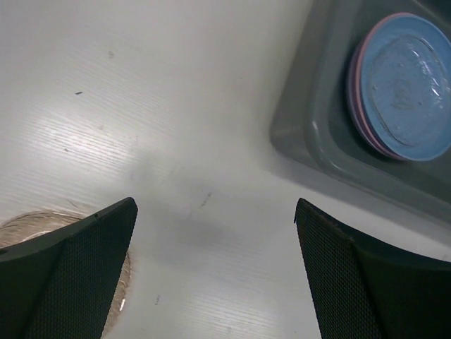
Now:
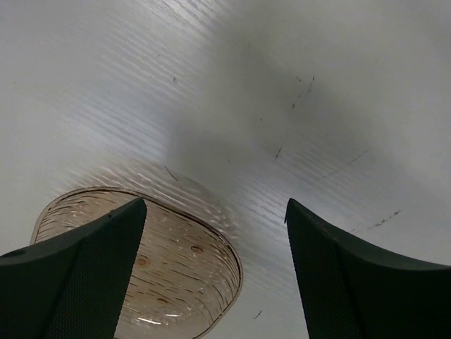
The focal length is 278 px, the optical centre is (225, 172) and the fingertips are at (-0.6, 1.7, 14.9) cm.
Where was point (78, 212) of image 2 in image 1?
[15, 234]
